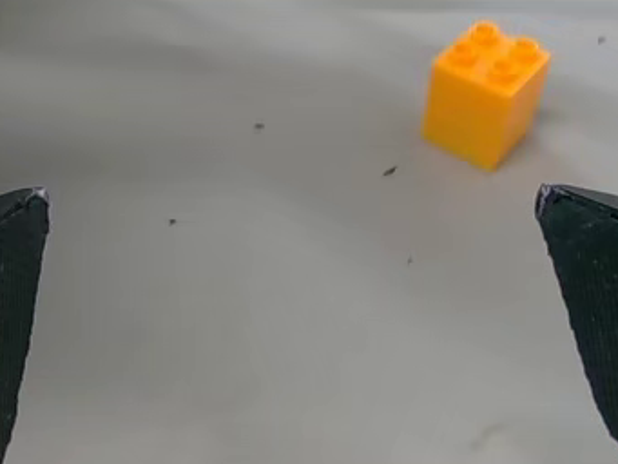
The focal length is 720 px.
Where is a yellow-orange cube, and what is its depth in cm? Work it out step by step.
Location: (486, 82)
Opposite edges: (458, 155), (505, 35)
Span in pixels = √((505 − 458)² + (155 − 35)²) = 129 px
Actual span ≈ 4.5 cm
Distance = focal length × actual span / span in pixels = 720 × 4.5 / 129 = 25.1 cm
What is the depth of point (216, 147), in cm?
26.8
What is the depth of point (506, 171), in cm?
25.4
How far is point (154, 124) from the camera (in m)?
0.280
